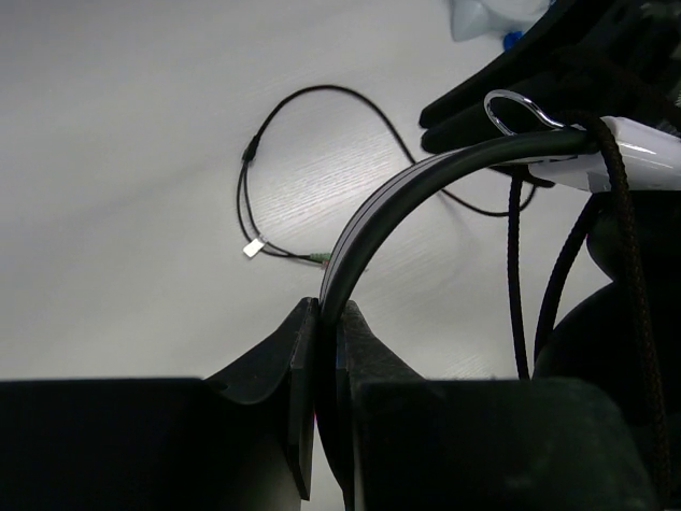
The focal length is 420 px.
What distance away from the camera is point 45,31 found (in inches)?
16.52

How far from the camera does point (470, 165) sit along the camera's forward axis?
0.392ft

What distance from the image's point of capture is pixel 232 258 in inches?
16.22

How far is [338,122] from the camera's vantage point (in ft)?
1.506

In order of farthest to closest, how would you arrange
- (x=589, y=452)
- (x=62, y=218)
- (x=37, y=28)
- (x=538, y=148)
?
(x=37, y=28) > (x=62, y=218) > (x=538, y=148) > (x=589, y=452)

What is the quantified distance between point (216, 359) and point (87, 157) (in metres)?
0.230

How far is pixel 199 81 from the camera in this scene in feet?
1.440

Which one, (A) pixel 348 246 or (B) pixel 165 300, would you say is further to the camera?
(B) pixel 165 300

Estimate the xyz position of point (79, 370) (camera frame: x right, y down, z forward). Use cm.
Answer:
(-23.1, 10.2, 37.0)

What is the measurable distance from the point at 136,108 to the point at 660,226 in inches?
17.42

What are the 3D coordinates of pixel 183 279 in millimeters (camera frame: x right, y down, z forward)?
(-149, 22, 400)

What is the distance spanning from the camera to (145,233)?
1.317 feet

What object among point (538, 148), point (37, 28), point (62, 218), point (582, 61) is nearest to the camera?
point (538, 148)

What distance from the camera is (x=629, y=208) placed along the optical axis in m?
0.116

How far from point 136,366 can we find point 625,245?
387 mm

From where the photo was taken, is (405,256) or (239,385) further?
(405,256)

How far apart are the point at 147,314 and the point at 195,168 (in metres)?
0.149

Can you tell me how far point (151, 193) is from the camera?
409 mm

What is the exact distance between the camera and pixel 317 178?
44.3cm

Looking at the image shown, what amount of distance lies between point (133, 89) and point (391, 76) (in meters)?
0.274

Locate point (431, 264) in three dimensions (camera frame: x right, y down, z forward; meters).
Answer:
(0.097, 0.009, 0.448)

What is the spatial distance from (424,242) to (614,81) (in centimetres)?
27.1

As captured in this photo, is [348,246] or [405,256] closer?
[348,246]
